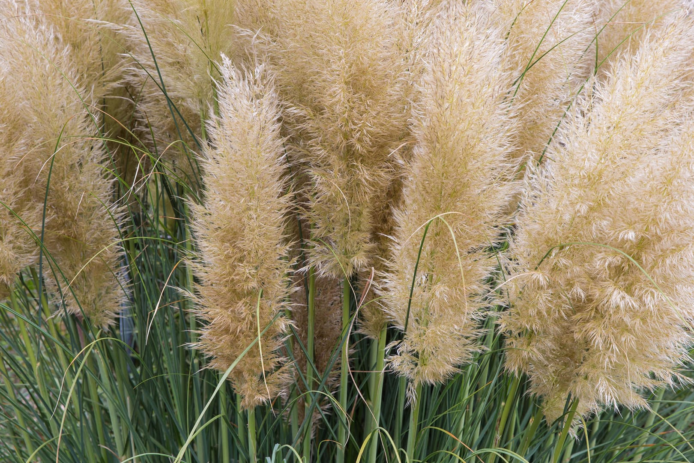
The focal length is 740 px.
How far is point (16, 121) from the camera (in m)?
1.193
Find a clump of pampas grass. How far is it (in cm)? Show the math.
Location: (243, 238)
Endpoints: (227, 60), (246, 407)
Span in the image = √((246 − 227)² + (407 − 60)²) = 348 px
True span ≈ 49.0 cm
Distance = focal length × true span ÷ span in the image = 740 × 49.0 ÷ 348 = 104.2 cm
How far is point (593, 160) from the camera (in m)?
0.993
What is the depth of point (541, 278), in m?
1.008
